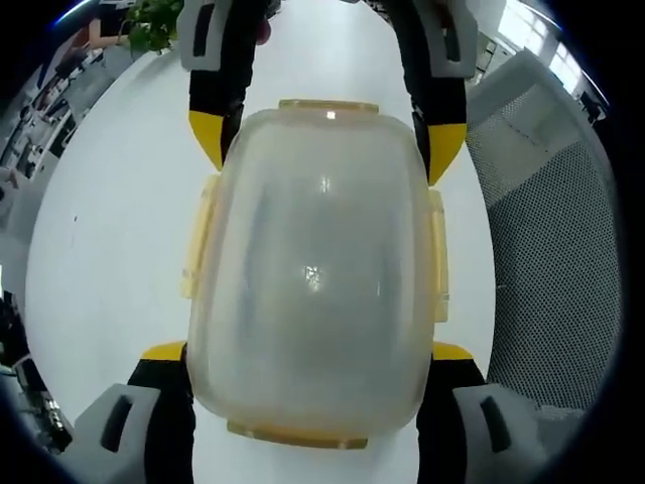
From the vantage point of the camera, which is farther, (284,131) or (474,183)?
(474,183)

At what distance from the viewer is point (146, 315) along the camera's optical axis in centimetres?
14.6

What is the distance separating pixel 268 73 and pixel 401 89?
192 millimetres

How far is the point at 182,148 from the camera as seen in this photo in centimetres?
19.7

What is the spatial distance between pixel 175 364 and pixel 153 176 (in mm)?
227

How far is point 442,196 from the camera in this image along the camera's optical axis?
6.71 inches

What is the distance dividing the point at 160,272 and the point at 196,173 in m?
0.104

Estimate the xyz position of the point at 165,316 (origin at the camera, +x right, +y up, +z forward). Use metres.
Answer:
(-0.135, -0.063, 0.146)

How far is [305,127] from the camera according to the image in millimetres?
108

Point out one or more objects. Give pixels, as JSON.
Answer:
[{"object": "desk", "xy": [112, 232]}, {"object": "container", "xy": [312, 272]}, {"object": "grey mesh chair", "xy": [554, 252]}, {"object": "plant", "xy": [151, 22]}]

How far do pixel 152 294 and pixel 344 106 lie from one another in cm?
21.8

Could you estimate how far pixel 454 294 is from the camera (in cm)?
14.6

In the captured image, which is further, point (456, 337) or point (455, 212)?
point (455, 212)

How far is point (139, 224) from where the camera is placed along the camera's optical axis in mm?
172

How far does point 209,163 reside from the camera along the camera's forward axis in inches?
7.35

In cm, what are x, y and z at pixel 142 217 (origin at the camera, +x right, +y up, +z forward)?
(-19.3, 3.0, 17.4)

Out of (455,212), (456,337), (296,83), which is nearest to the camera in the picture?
(456,337)

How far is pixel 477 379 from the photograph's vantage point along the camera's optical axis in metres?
0.056
